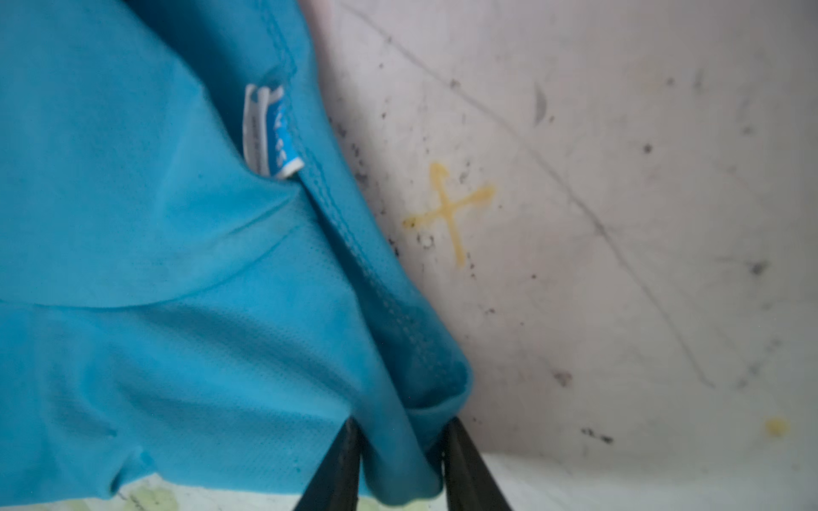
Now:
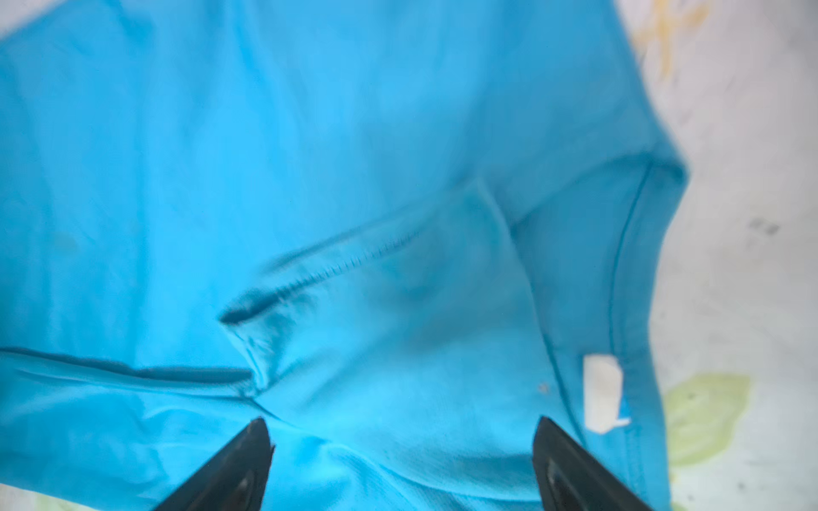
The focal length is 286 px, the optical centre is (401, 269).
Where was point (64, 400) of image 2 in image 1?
out of view
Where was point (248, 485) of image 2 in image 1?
on the gripper
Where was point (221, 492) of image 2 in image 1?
on the gripper
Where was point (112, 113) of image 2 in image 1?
out of view
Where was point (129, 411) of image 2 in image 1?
out of view
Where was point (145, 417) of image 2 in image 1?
out of view
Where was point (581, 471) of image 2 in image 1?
on the gripper
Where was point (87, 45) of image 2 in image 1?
out of view
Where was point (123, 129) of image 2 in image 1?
out of view
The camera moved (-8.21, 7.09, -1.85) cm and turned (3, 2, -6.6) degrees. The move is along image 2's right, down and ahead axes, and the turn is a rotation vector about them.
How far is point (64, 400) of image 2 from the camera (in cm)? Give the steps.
Match in image 1: out of view, so can't triangulate
Estimated depth ≈ 20.8 cm
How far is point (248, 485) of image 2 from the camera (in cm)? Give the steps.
Match in image 1: it moves with the camera, so can't triangulate
Estimated depth ≈ 7.8 cm
